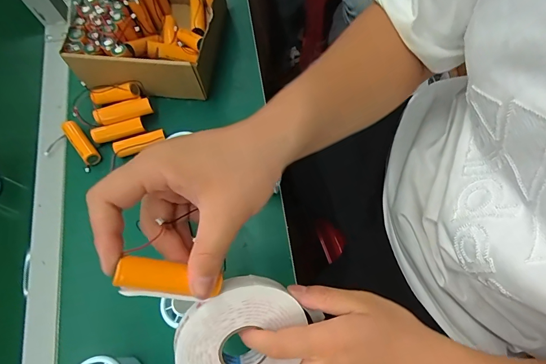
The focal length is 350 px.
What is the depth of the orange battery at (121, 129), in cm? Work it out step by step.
Edges: (91, 138), (143, 125)
Physical size ~ 7.6 cm
Size in pixels = sqrt((143 - 91)**2 + (138 - 125)**2) = 54 px
Distance = focal length * physical size / size in pixels = 350 * 7.6 / 54 = 49.3 cm
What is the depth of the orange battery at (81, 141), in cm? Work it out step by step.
Edges: (65, 121), (96, 165)
Physical size ~ 7.6 cm
Size in pixels = sqrt((96 - 65)**2 + (165 - 121)**2) = 54 px
Distance = focal length * physical size / size in pixels = 350 * 7.6 / 54 = 49.3 cm
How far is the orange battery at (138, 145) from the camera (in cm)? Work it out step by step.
Edges: (113, 152), (165, 135)
Physical size ~ 7.6 cm
Size in pixels = sqrt((165 - 113)**2 + (152 - 135)**2) = 55 px
Distance = focal length * physical size / size in pixels = 350 * 7.6 / 55 = 48.4 cm
